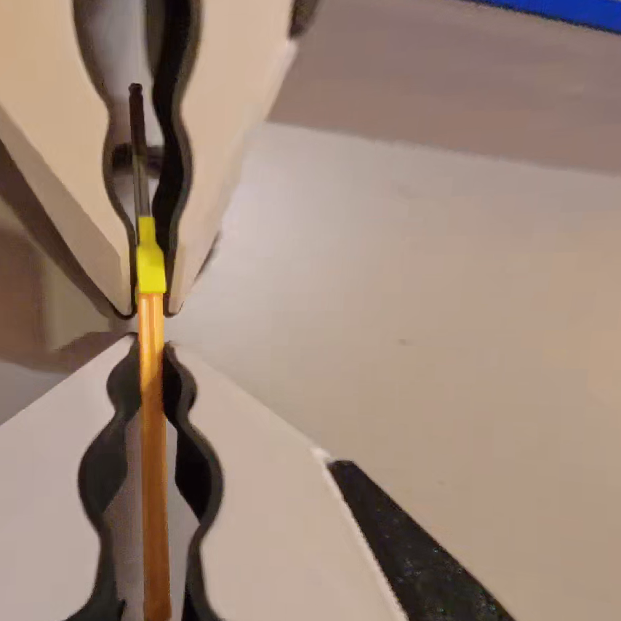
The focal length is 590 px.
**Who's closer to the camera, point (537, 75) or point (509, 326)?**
Pretty sure it's point (509, 326).

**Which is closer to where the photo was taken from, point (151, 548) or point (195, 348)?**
It looks like point (151, 548) is nearer.

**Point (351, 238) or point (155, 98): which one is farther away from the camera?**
Point (351, 238) is deeper.

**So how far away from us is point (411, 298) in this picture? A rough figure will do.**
Around 8 inches.

